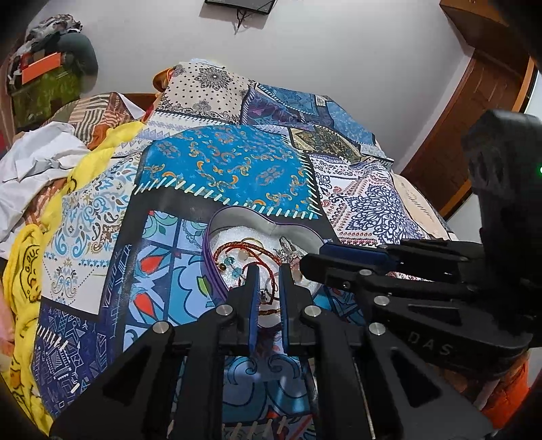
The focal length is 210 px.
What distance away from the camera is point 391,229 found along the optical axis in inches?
8.08

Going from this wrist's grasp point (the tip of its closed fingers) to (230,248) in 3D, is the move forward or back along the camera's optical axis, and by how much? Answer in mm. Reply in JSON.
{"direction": "forward", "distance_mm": 21}

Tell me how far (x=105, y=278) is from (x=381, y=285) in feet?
0.646

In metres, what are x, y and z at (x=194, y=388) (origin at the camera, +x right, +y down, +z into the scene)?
(-0.022, 0.047, 0.041)

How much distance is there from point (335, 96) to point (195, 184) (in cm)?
159.0

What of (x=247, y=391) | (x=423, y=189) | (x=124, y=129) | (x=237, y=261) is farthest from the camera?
(x=423, y=189)

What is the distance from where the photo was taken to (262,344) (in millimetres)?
129

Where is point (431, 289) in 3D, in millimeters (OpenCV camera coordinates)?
(73, 33, 71)

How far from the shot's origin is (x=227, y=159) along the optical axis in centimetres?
25.5

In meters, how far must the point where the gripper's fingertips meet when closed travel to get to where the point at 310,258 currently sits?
0.028

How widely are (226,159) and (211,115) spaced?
27.1 centimetres

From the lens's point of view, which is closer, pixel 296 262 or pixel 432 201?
pixel 296 262

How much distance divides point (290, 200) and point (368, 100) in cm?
169.5

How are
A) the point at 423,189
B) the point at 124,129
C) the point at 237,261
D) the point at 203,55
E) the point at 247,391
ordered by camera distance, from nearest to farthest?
the point at 247,391 → the point at 237,261 → the point at 124,129 → the point at 203,55 → the point at 423,189

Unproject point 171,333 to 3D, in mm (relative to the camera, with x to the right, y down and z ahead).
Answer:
(-37, 42, 62)

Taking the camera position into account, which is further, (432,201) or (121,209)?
(432,201)

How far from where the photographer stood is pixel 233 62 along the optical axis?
42.02 inches

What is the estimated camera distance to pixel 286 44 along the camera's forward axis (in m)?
1.012

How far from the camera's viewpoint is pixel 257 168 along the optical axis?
0.261m

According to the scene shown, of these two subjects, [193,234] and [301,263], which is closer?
[301,263]

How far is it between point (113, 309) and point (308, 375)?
0.148 metres

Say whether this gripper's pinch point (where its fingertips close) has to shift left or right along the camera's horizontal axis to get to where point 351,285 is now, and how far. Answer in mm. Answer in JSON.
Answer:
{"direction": "right", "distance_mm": 45}

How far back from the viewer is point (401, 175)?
6.575 ft

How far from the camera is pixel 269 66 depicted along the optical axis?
1128 millimetres

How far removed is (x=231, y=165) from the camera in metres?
0.252

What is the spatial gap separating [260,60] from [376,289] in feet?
4.836

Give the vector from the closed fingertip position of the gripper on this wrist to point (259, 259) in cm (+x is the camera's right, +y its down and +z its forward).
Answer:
(-0.9, -0.4, 2.4)
